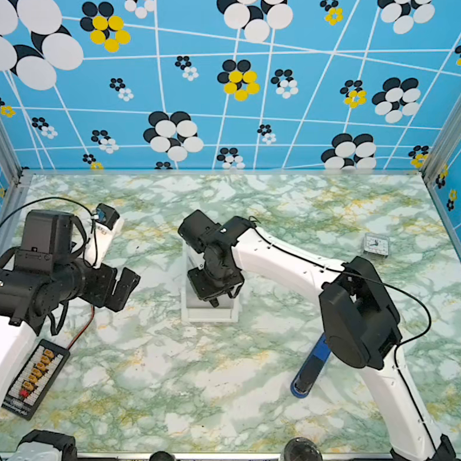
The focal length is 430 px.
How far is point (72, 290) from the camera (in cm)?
60.6
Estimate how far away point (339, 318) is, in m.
0.56
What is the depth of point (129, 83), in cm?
105.9
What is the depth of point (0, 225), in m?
0.56
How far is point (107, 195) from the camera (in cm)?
117.9
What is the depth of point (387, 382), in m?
0.59
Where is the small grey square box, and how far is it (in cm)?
(377, 244), 104.1 cm
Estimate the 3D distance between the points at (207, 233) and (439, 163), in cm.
78.6
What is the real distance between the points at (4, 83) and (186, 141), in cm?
47.7
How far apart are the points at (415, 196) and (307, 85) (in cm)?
43.2
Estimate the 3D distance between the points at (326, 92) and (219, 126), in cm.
28.2
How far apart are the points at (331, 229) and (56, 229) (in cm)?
75.2
